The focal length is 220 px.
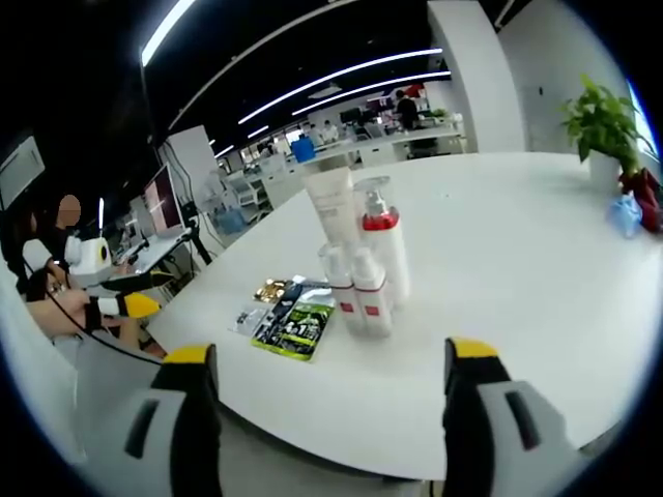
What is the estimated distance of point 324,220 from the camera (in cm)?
25.5

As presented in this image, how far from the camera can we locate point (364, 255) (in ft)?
0.656

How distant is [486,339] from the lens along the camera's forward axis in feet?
0.585

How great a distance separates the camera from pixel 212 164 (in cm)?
389.2

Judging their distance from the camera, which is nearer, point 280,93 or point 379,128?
point 379,128

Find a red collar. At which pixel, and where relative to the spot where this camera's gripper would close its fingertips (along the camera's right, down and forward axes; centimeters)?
(381, 222), offset (4.2, -8.1, 9.2)

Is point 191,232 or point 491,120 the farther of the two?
point 491,120

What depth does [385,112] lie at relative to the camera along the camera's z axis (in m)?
3.836

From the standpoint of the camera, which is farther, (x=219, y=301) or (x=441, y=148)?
(x=441, y=148)

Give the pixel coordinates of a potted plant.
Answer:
(602,124)

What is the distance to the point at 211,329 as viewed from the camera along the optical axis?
350 mm

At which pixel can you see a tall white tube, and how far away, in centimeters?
(334,211), 24.2 centimeters

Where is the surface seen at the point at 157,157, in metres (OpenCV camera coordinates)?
(-0.699, -0.363, 0.619)

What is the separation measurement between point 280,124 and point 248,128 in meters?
0.841

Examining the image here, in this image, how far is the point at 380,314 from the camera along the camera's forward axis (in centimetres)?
21.7

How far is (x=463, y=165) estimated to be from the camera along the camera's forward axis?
2.366ft

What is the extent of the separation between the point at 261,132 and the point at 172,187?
17.088 ft

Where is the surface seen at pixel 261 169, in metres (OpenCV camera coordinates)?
(-1.050, -1.197, 3.074)

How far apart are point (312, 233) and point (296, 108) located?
18.230 feet

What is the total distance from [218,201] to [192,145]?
1495 mm
